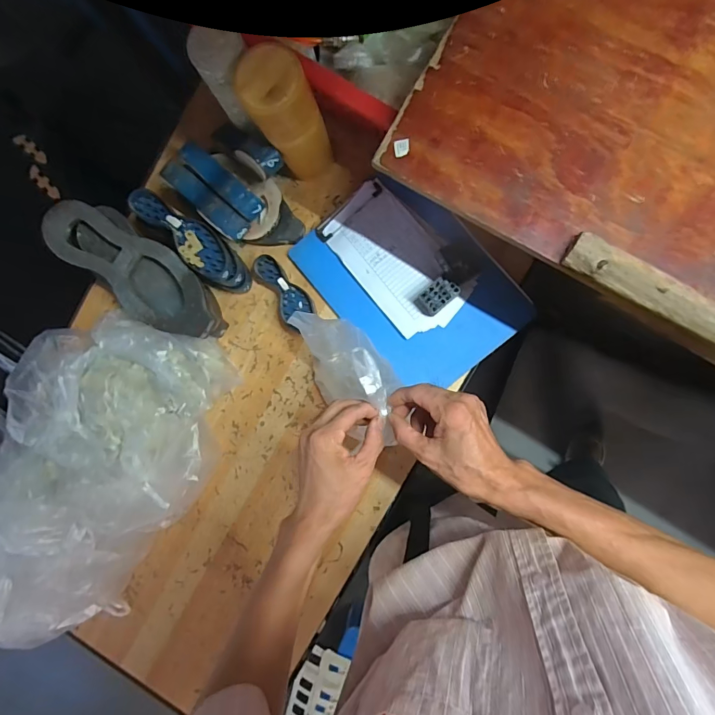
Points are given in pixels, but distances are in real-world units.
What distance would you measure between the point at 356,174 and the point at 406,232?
0.413 ft

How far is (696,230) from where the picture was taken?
388mm

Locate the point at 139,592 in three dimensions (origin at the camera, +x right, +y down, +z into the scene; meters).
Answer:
(-0.359, 0.386, 0.681)

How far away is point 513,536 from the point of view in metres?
0.342

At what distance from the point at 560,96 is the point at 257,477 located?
2.056ft

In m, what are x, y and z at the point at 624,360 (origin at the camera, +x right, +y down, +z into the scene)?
(0.793, 0.010, 1.229)

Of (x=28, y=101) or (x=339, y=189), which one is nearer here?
(x=339, y=189)

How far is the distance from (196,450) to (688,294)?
0.596 meters

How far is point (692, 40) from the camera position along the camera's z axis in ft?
1.280

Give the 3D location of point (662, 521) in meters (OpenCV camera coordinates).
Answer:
(0.875, 0.470, 1.190)

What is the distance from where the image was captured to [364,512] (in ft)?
2.089

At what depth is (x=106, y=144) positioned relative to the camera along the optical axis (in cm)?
151.5

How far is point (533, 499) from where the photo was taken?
0.368 m

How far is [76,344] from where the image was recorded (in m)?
0.620

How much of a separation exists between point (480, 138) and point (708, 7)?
236 mm

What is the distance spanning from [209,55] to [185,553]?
0.700 metres

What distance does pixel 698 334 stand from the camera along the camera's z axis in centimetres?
37.5

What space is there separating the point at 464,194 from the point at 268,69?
0.806ft

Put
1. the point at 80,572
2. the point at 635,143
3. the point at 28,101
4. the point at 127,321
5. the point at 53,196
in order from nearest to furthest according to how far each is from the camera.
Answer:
1. the point at 635,143
2. the point at 80,572
3. the point at 127,321
4. the point at 53,196
5. the point at 28,101

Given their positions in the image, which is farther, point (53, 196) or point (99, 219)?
point (53, 196)

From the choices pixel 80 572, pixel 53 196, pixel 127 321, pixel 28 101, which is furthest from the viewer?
pixel 28 101

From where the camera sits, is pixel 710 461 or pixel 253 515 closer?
pixel 253 515

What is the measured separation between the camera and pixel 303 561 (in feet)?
1.267
